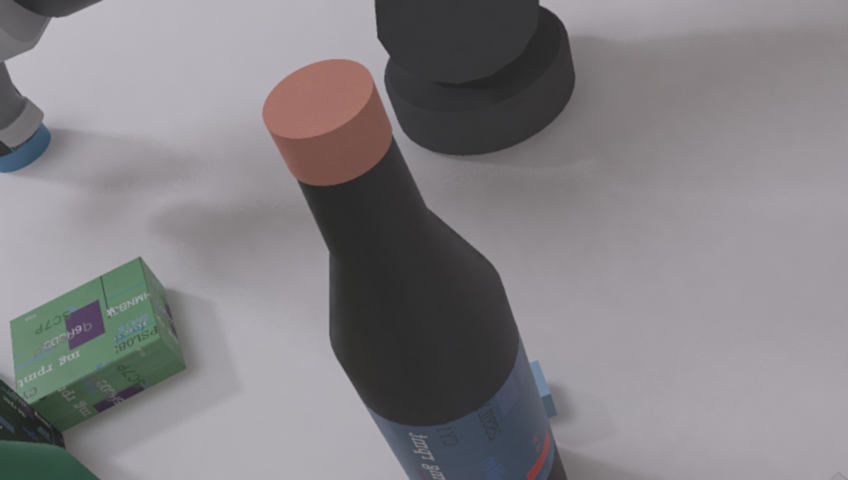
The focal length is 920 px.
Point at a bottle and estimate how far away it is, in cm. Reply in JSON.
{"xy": [408, 292], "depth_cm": 26.7}
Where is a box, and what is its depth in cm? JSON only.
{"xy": [95, 345], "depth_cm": 48.5}
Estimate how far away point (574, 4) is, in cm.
61.5
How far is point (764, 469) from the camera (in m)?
0.378
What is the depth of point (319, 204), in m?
0.246
